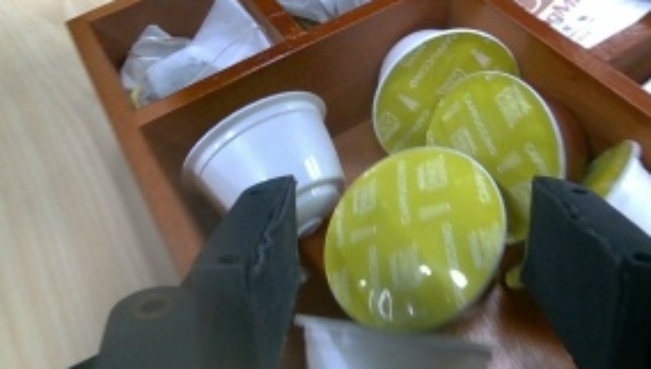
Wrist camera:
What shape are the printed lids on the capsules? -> Round, like flat discs
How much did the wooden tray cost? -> The photo doesn't show the tray's price, so I can't tell.
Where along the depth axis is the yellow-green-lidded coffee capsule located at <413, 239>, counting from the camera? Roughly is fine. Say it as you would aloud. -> five inches
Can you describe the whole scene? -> A reddish-brown wooden tray with compartments sits on a pale wood-grain surface. One compartment holds several white capsules, some showing shiny yellow-green lids, and another holds white packets or wrappers. Two dark gripper fingers reach in from the bottom of the view on either side of a capsule.
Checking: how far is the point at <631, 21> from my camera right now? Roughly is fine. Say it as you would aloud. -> six inches
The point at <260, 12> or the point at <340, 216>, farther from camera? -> the point at <260, 12>
